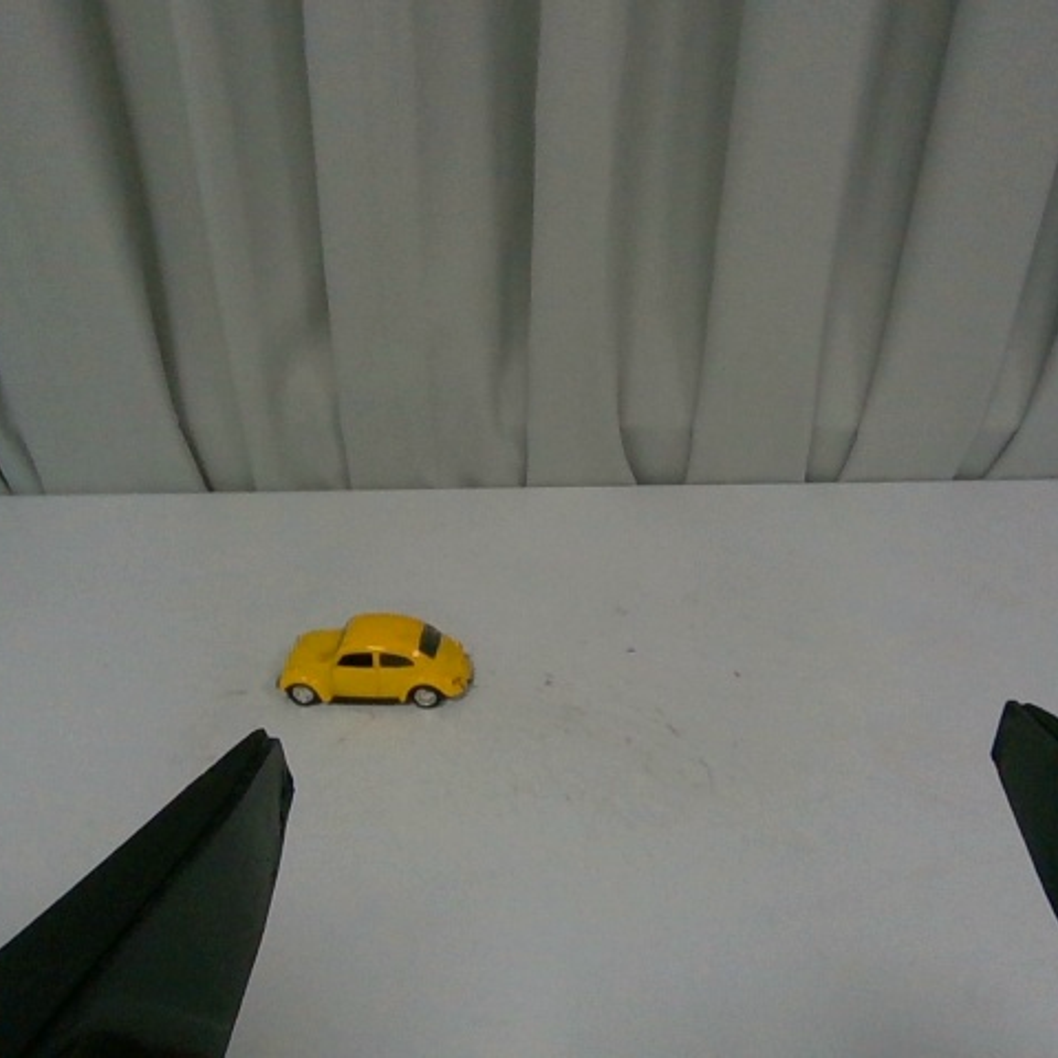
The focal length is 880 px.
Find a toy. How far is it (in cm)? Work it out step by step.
Position in the image: (386, 655)
Endpoints: (288, 659), (470, 662)
Apparent size = √((470 − 288)² + (662 − 659)²) = 182 px
True size ≈ 10.4 cm
Distance = focal length × true size ÷ apparent size = 880 × 10.4 ÷ 182 = 50.3 cm
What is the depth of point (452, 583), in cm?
62.2
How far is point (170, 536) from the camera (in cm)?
69.0
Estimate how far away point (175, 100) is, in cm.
53.2
